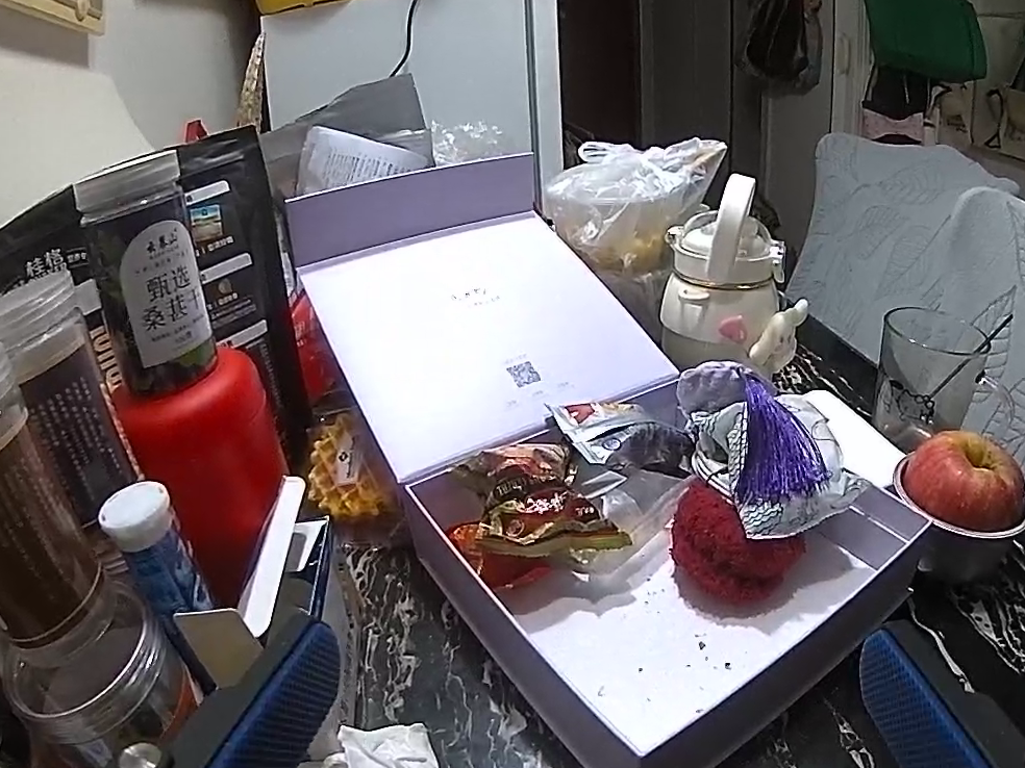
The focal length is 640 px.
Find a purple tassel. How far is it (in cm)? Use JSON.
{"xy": [784, 462], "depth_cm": 33.9}
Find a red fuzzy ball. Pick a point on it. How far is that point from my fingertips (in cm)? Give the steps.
Where the fingertips would meet: at (591, 602), depth ≈ 13.1 cm
Red fuzzy ball: at (715, 552), depth ≈ 34.1 cm
Ahead = object depth - fingertip depth = 34.1 - 13.1 = 21.0 cm
Right of the fingertips ≈ 6.7 cm
Down from the fingertips ≈ 2.8 cm
Straight-line distance = √(ahead² + right² + down²) = √(21.0² + 6.7² + 2.8²) = 22.2 cm
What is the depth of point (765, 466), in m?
0.342
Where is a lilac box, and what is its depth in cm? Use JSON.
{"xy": [460, 322], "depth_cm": 45.8}
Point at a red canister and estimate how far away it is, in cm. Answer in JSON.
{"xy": [206, 439], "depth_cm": 28.0}
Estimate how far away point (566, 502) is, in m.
0.345
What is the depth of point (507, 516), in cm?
34.3
